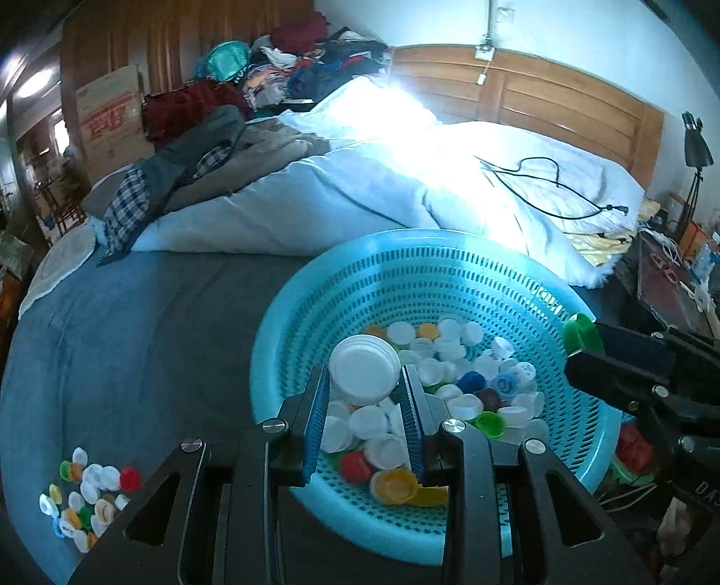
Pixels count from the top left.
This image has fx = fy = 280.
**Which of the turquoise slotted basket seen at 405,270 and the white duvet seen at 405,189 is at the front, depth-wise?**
turquoise slotted basket

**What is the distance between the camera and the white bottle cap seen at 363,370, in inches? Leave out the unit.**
4.4

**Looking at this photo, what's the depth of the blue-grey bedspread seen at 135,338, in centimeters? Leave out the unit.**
33.5

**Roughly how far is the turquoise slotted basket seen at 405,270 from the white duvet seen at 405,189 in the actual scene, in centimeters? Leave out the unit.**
18.3

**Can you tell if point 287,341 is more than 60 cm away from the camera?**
No.

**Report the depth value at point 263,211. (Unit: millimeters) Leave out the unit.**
514

